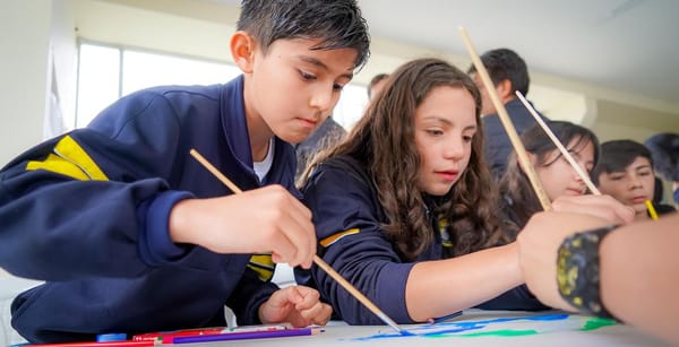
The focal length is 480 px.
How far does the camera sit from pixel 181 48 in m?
2.78

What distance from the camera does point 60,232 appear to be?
41cm

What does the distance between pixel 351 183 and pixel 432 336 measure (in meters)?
0.34

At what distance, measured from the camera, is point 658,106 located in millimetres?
4801

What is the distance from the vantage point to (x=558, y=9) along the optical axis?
2.93m

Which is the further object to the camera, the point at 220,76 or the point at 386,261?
the point at 220,76

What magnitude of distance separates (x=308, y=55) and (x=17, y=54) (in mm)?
1170

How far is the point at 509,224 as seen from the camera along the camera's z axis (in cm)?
108

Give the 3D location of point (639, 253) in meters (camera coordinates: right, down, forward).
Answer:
(0.16, 0.04, 0.26)

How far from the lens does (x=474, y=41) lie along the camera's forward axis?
323cm

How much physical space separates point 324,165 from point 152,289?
0.34m

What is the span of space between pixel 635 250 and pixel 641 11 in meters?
3.43

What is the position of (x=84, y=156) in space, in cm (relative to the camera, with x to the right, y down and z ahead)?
(-27, -2, 50)

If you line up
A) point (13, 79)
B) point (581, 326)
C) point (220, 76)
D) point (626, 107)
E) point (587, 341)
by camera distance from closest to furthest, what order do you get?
point (587, 341)
point (581, 326)
point (13, 79)
point (220, 76)
point (626, 107)

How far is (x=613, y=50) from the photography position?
11.7ft

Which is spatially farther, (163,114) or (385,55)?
(385,55)

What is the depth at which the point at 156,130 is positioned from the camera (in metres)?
0.58

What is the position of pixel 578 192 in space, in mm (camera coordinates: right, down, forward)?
(657, 53, 1328)

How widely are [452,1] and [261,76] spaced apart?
236cm

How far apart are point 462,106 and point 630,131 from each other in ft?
15.9

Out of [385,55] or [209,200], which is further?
[385,55]

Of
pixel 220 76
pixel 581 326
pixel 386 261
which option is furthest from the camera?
pixel 220 76

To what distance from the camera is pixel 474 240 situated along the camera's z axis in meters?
0.90
